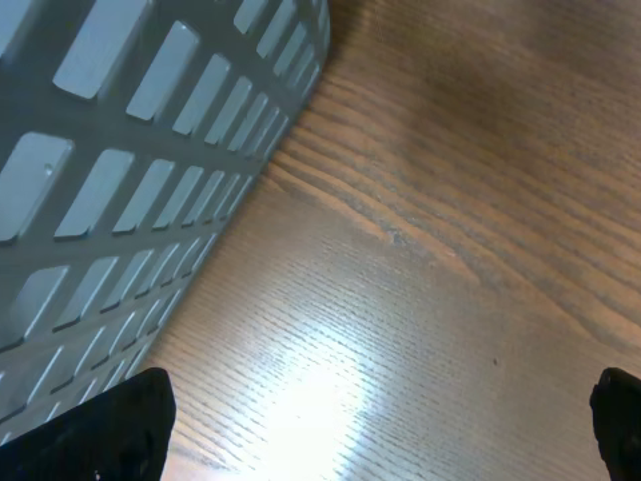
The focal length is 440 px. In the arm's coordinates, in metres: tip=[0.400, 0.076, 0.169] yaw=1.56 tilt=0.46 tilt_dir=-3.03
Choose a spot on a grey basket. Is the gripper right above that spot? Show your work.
Grey basket: pixel (127, 100)
Going straight down, the gripper lands at: (393, 294)
Gap right in the image ≈ -0.061 m
Gap up in the image ≈ 0.068 m
Image right, in the arm's axes = (cos(yaw), sin(yaw)) = (cos(1.56), sin(1.56)) = (0.011, 1.000)
Image up, in the arm's axes = (-sin(yaw), cos(yaw)) = (-1.000, 0.011)
Move = gap right × image right + gap up × image up = -0.061 × (0.011, 1.000) + 0.068 × (-1.000, 0.011) = (-0.069, -0.060) m
Target = tip + move = (0.400, 0.076) + (-0.069, -0.060) = (0.331, 0.016) m
Length of the move = √((-0.069)² + (-0.060)²) = 0.091 m
Lined up (within 0.02 m)? 0.091 ≥ 0.02, so no
